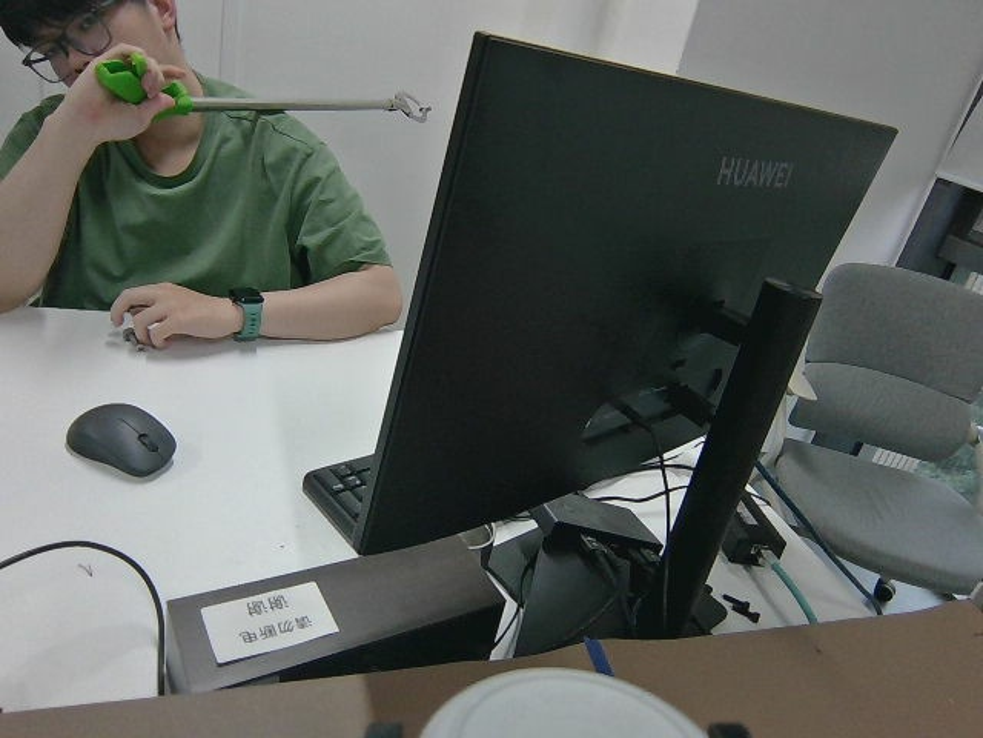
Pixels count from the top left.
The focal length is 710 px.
[request] Guess the length of the mouse at [117, 434]. Measure in millimeters.
[reply] Approximately 97 mm.
[request] depth from camera for the small white label at [281, 618]
Measure in millimeters.
[reply] About 478 mm.
[request] Wider than 30 mm? I mean the mouse at [117, 434].
[reply] yes
[request] Tell me which of the dark monitor at [619, 206] and the keyboard at [335, 488] sits nearer to the lens.
[reply] The dark monitor is the nearer one.
[request] How long is the small white label at [281, 618], as best you can tell (millimeters)?
[reply] Approximately 78 mm.
[request] How far does the mouse at [117, 434] lie from the point of view of this shot (millimeters)?
[reply] 676 mm from the camera.
